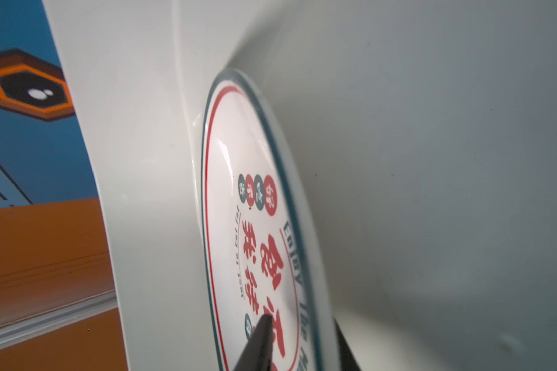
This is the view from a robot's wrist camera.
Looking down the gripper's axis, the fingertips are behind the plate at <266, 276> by 2.7 centimetres.
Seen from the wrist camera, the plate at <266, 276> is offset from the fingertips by 1.4 centimetres to the left.
